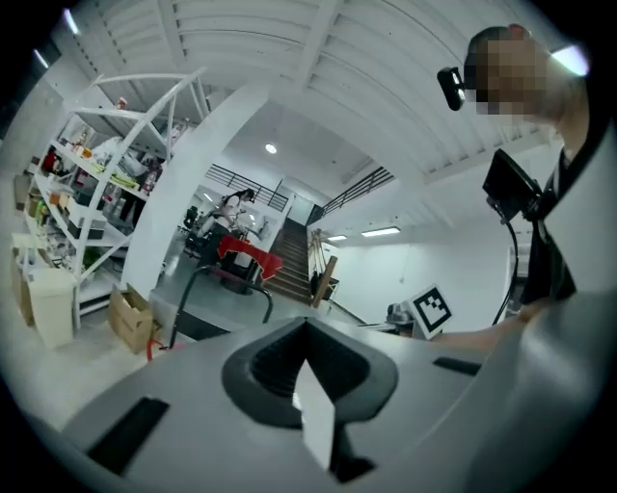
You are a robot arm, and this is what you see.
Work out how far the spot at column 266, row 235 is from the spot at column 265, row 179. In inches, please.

Around 149 inches, point to point.

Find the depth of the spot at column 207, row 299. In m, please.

Around 1.40 meters.

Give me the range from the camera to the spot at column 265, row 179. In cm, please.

Looks like 699 centimeters.

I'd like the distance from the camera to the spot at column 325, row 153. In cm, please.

I'd estimate 555 centimeters.

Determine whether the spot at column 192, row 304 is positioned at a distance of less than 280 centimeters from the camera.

yep

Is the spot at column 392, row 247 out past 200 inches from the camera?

nope

